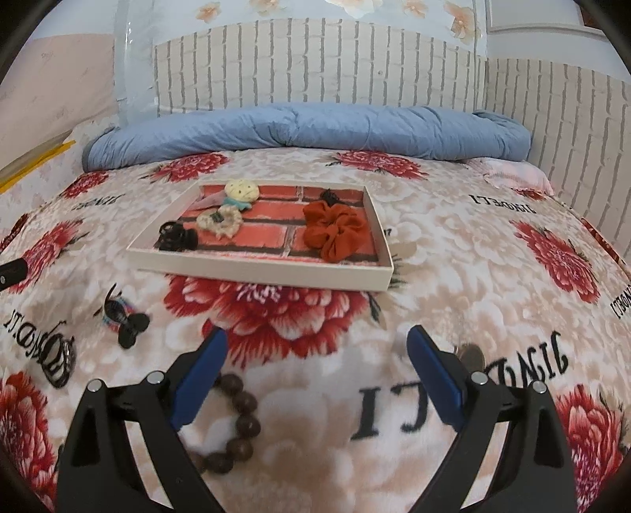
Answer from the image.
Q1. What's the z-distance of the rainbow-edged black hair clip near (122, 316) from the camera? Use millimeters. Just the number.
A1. 187

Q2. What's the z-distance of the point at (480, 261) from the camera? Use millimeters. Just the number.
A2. 303

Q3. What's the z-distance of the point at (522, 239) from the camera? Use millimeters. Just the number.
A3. 367

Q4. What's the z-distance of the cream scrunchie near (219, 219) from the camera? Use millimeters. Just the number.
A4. 327

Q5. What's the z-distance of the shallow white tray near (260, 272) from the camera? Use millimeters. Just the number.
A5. 252

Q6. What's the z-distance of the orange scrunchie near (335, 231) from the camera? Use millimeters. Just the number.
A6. 294

